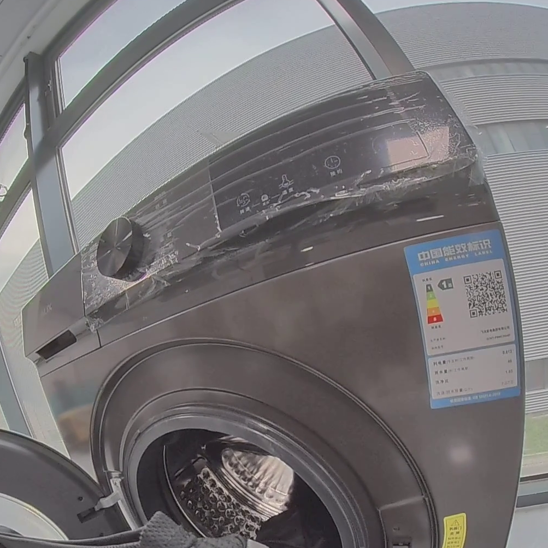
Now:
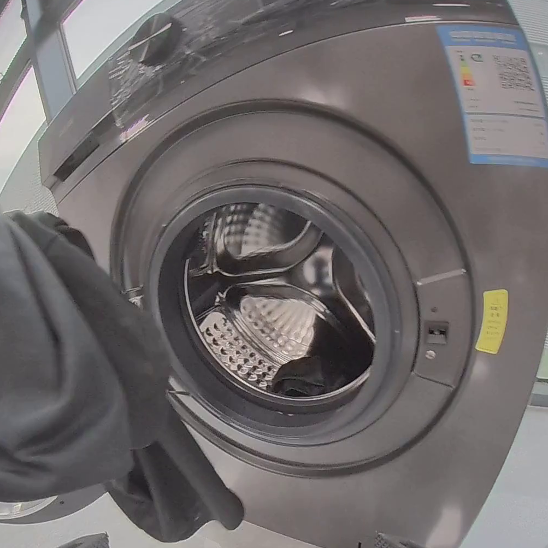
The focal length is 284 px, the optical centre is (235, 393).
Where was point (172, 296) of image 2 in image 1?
[151, 474]
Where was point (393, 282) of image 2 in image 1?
[355, 508]
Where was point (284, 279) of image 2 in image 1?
hidden
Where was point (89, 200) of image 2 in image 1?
[69, 387]
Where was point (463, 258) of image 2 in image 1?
[423, 487]
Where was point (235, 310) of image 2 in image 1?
[216, 461]
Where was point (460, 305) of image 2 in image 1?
[422, 523]
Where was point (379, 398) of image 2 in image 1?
out of view
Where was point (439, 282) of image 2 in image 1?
[400, 507]
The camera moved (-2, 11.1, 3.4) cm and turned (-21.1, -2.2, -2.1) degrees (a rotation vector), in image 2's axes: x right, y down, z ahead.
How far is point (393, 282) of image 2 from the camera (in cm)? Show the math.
Same point in image 1: (355, 508)
Lens distortion: too large to triangulate
Depth by eye ≈ 21.3 cm
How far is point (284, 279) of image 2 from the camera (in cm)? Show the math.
Same point in image 1: hidden, so can't triangulate
Depth by eye ≈ 55.9 cm
